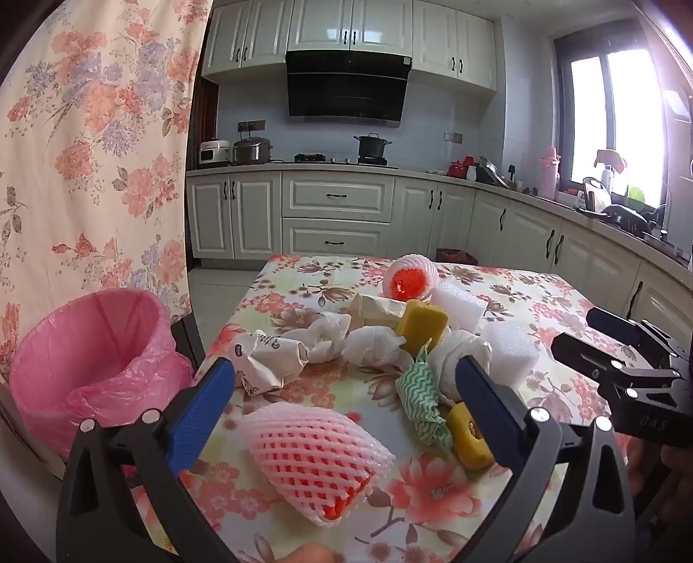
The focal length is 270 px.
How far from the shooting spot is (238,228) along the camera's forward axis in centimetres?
179.4

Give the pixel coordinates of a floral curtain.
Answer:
(95,143)

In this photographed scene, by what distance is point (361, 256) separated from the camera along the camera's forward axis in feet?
6.143

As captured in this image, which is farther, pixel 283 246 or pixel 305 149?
pixel 305 149

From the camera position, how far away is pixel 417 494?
0.163m

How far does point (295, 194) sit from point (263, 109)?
3.298ft

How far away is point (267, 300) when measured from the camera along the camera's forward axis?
1.389 feet

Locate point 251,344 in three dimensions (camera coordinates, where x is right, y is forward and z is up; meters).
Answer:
(-0.094, 0.253, -0.060)

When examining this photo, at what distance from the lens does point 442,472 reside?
0.179 metres

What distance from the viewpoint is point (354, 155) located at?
2.028 m

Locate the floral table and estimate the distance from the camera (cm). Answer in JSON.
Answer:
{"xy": [541, 295], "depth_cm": 49.1}

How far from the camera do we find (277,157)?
6.722 ft

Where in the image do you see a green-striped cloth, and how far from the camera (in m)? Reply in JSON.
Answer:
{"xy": [418, 398], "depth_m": 0.213}

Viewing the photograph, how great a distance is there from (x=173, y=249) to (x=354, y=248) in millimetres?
1355

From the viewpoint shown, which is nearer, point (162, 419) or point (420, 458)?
point (162, 419)

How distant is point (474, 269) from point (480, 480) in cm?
51.3

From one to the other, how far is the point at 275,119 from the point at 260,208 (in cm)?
90.2

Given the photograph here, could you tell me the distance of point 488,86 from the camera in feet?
4.688

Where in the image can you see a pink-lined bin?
(90,359)

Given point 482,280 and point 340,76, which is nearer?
point 482,280

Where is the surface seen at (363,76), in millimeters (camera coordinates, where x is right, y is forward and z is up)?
(135, 1526, 1542)

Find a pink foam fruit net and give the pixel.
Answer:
[310, 454]
